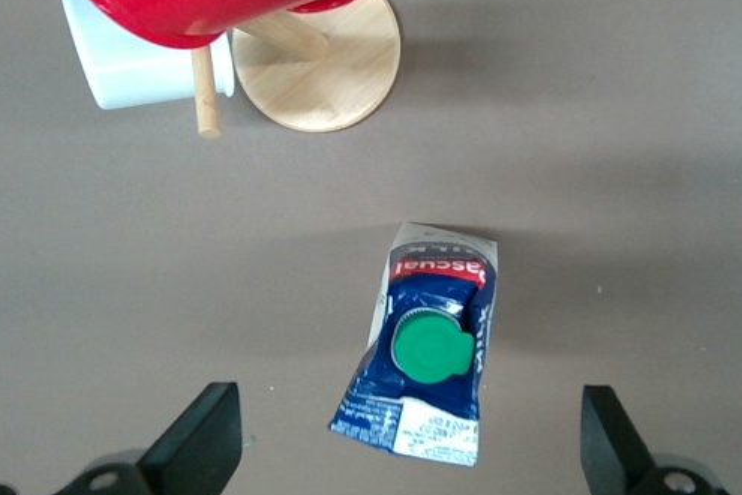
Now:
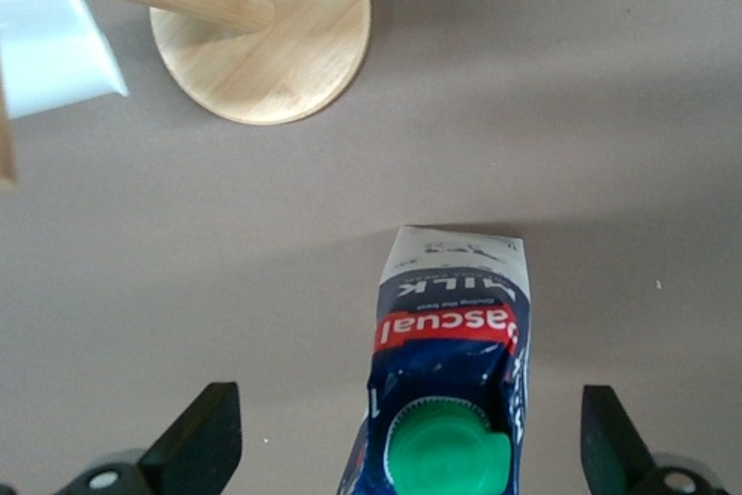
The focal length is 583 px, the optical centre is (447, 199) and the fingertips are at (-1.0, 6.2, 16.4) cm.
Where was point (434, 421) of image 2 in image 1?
[426, 320]
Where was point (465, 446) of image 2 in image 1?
[445, 339]
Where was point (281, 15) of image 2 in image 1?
[332, 51]
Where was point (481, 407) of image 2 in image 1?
[457, 319]
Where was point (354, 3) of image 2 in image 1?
[389, 48]
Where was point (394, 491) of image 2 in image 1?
[396, 364]
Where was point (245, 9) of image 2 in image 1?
[311, 44]
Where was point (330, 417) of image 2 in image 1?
[328, 372]
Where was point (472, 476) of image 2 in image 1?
[447, 358]
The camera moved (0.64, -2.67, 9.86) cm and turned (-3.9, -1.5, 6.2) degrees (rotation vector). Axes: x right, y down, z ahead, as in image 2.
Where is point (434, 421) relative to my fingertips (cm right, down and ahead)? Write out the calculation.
Match in image 1: (426, 320)
Lens distortion: small
With the camera's turn undone = (426, 320) rotated by (3.9, 1.5, -6.2) degrees = (452, 280)
Disparity in y = 280 − 421 = -141 px
Pixels from centre = 280 − 199 = 81 px
Depth = (focal length × move down − pixels from centre × move ahead) / disparity = (583 × (-2.67) − 81 × 9.86) / (-141) = (-1556.61 − 798.66) / (-141) = -2355.27 / (-141) = 16.7 cm
Right of the camera = (x − centre x) × depth / focal length = (434 − 447) × 16.7 / 583 = -0.4 cm
Down from the camera = (y − centre y) × depth / focal length = (421 − 199) × 16.7 / 583 = 6.4 cm
From the fingertips = (right, down, depth) − fingertips = (-0.4, 6.4, 16.7) − (-1.0, 6.2, 16.4) = (0.6, 0.2, 0.3) cm
Between the fingers? yes
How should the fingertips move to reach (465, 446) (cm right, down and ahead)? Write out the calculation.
Match in image 1: (445, 339)
Lens distortion: small
With the camera's turn undone = (445, 339) rotated by (3.9, 1.5, -6.2) degrees = (473, 296)
Disparity in y = 296 − 446 = -150 px
Pixels from centre = 296 − 199 = 97 px
Depth = (focal length × move down − pixels from centre × move ahead) / disparity = (583 × (-2.67) − 97 × 9.86) / (-150) = (-1556.61 − 956.42) / (-150) = -2513.03 / (-150) = 16.8 cm
Right of the camera = (x − centre x) × depth / focal length = (465 − 447) × 16.8 / 583 = 0.5 cm
Down from the camera = (y − centre y) × depth / focal length = (446 − 199) × 16.8 / 583 = 7.1 cm
From the fingertips = (right, down, depth) − fingertips = (0.5, 7.1, 16.8) − (-1.0, 6.2, 16.4) = (1.5, 0.9, 0.4) cm
Between the fingers? yes
